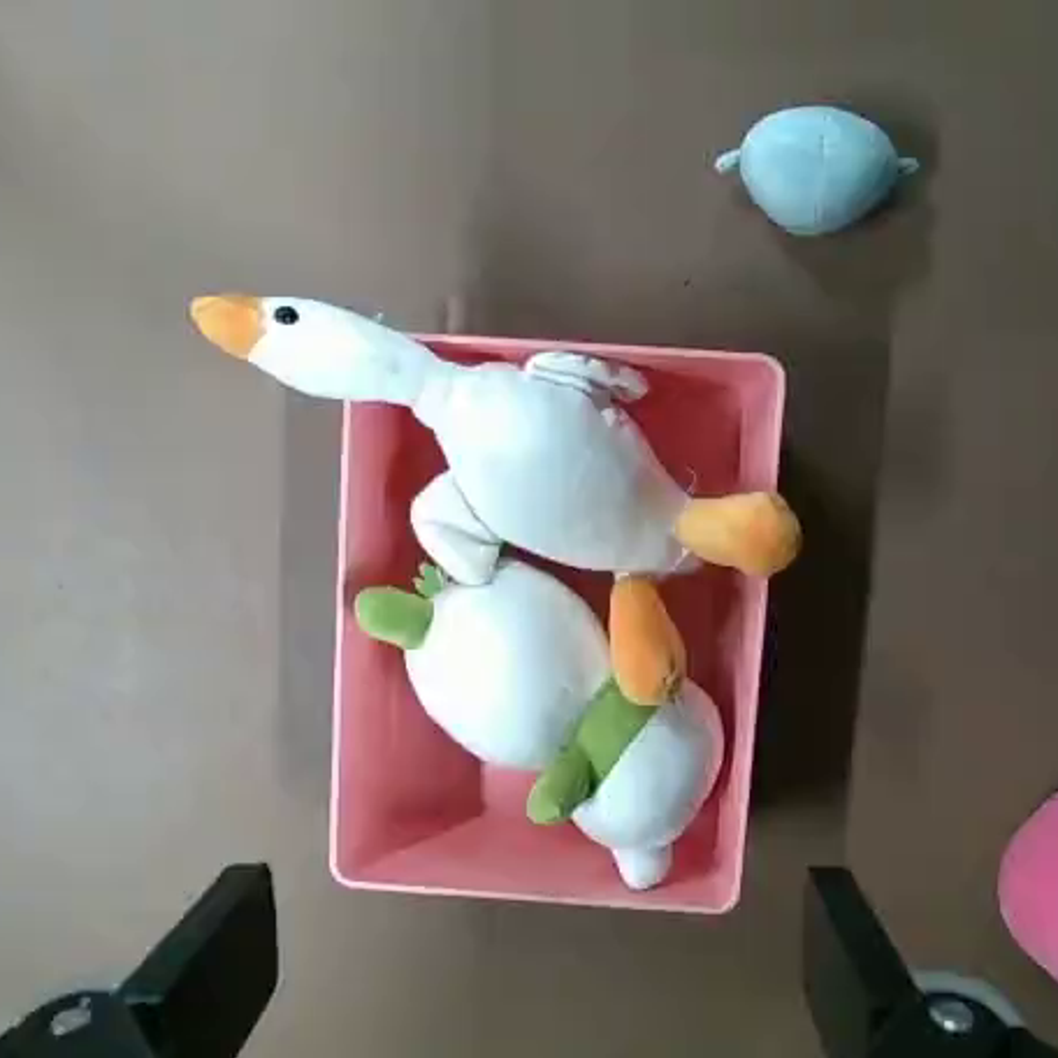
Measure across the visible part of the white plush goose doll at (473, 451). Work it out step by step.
Actual span ≈ 12.9 cm
Edges: (413, 521), (560, 353)
Span in pixels = √((560 - 413)² + (521 - 353)²) = 223 px
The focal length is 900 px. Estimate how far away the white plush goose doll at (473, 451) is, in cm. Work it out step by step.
Depth = focal length × actual span / span in pixels = 900 × 12.9 / 223 = 52.1 cm
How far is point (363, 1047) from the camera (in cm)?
64.7
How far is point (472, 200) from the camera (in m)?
0.58
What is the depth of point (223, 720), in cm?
62.5
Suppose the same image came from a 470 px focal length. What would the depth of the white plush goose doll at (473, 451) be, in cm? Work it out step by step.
Depth = focal length × actual span / span in pixels = 470 × 12.9 / 223 = 27.2 cm
